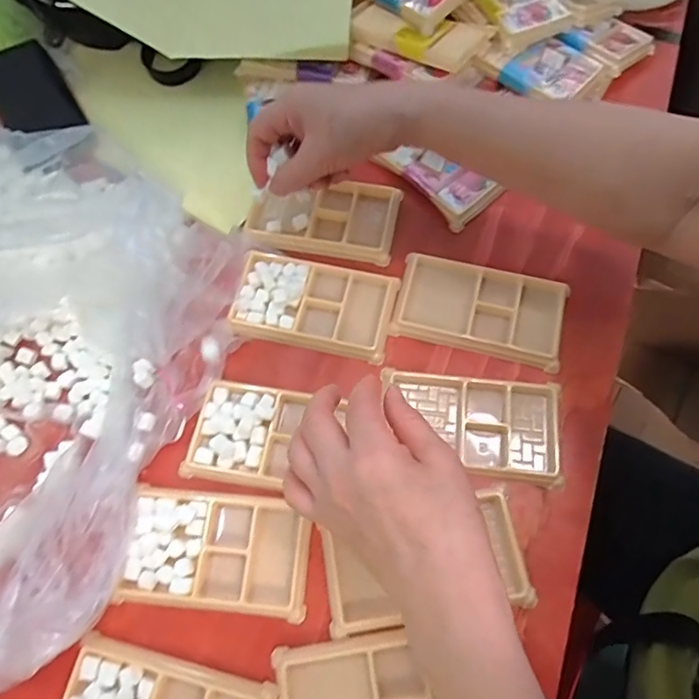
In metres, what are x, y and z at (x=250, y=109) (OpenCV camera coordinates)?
(-0.098, -0.238, 0.501)

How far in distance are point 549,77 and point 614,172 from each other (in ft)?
0.724

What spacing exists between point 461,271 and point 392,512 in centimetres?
24.9

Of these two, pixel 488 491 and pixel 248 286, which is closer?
pixel 488 491

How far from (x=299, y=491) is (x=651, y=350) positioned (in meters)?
1.029

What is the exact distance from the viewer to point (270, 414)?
15.22 inches

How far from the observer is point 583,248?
437 mm

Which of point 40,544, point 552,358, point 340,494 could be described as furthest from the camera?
point 552,358

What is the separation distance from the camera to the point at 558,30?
1.624ft

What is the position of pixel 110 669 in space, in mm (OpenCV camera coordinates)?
(-159, 212, 335)

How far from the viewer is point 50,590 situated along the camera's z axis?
1.086 feet

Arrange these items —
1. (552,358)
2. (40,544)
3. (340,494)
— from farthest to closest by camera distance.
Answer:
1. (552,358)
2. (40,544)
3. (340,494)

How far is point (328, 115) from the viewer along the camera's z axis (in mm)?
357

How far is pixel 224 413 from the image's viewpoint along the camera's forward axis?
393mm

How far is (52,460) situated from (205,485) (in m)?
0.116

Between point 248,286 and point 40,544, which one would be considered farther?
point 248,286

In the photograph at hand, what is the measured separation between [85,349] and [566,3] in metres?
0.559

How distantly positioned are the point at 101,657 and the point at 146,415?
0.161 m

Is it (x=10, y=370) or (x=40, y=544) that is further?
(x=10, y=370)

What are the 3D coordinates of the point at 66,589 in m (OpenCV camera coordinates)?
(-0.186, 0.158, 0.332)

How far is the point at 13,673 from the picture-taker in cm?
29.4

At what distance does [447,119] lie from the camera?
0.343 meters

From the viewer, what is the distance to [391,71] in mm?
491
